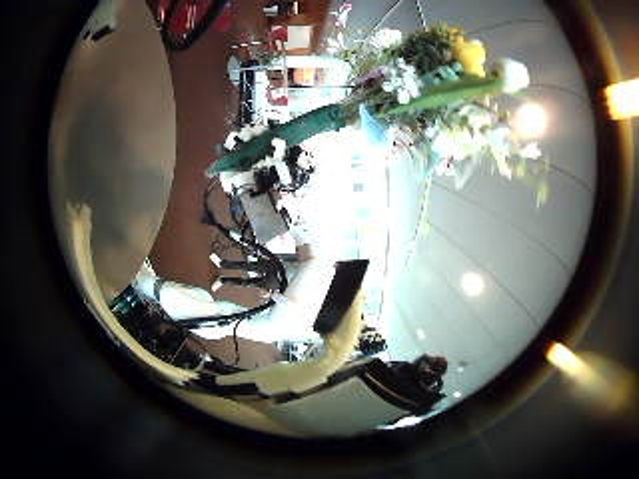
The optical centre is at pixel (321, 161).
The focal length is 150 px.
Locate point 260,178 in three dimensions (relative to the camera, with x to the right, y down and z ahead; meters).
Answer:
(-0.082, 0.022, 0.194)

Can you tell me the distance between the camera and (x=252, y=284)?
1.374 meters

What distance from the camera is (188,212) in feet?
4.174

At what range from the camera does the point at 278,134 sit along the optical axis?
0.653ft

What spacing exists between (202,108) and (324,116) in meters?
2.339

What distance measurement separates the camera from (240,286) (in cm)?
138.0

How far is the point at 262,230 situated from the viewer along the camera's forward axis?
0.158m

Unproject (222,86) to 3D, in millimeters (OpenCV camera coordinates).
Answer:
(-1773, -1349, 2211)

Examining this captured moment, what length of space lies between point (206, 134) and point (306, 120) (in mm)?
2295

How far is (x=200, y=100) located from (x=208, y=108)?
0.712 feet

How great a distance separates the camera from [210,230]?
160.1cm

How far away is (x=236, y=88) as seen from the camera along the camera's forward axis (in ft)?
9.202

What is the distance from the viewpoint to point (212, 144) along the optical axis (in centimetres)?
194.1

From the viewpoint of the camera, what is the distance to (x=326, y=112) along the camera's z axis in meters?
0.191

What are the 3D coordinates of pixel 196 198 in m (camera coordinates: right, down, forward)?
(-1.513, 0.441, 1.461)
